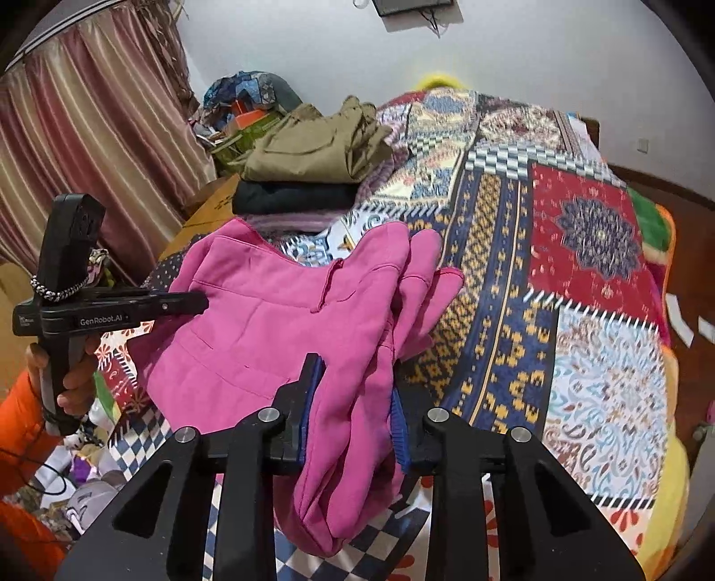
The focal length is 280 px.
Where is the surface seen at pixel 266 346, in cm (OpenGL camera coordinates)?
(-5.3, -3.1, -16.6)

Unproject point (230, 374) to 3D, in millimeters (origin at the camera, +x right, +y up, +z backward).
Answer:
(-75, -49, -158)

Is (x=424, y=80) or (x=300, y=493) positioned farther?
(x=424, y=80)

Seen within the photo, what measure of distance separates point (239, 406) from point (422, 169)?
0.34 metres

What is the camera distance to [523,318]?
19.8 centimetres

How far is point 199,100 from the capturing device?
5.020 feet

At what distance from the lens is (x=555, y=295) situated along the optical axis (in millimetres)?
196

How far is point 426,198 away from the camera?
0.31 m

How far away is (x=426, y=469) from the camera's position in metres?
0.07

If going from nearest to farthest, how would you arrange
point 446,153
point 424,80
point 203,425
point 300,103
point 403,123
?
point 203,425 < point 446,153 < point 403,123 < point 424,80 < point 300,103

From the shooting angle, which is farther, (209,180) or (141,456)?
(209,180)

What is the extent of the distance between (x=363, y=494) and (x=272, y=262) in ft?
0.59

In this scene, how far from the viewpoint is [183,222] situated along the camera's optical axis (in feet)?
5.03

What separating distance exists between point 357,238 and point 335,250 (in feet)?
0.11

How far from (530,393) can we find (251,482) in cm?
18.4

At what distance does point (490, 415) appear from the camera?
0.15 m

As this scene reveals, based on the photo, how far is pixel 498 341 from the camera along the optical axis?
19.4 centimetres

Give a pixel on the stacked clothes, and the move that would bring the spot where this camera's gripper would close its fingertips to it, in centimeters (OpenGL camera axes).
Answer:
[309,179], offset (-5.8, 20.0, -23.1)
